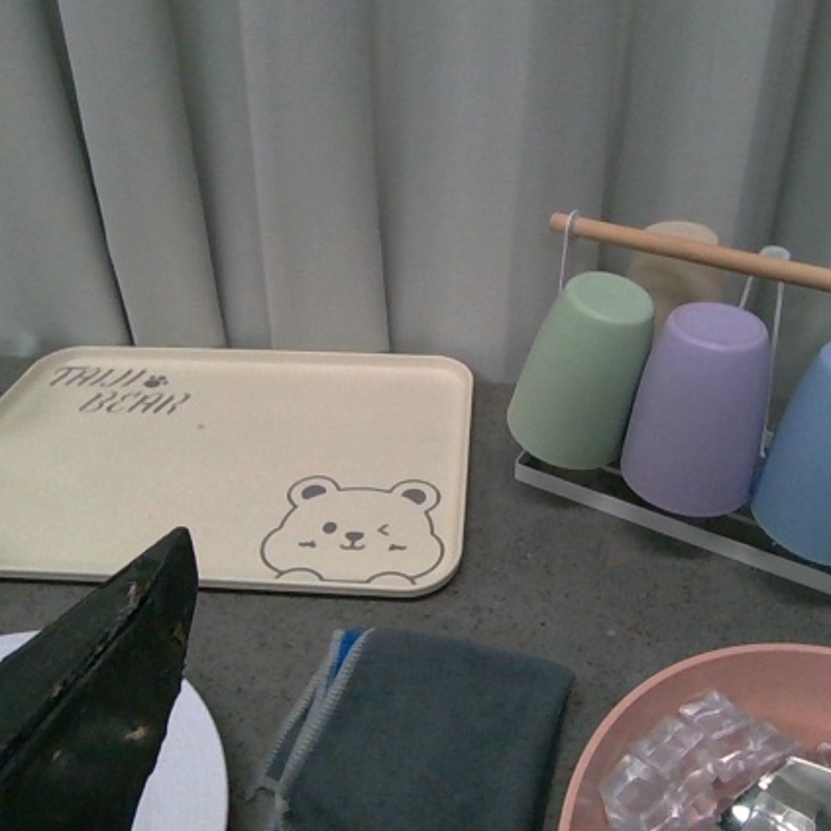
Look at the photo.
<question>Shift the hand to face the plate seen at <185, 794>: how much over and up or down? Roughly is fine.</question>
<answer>left 5 in, down 11 in</answer>
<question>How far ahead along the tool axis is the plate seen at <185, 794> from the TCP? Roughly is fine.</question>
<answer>5 in</answer>
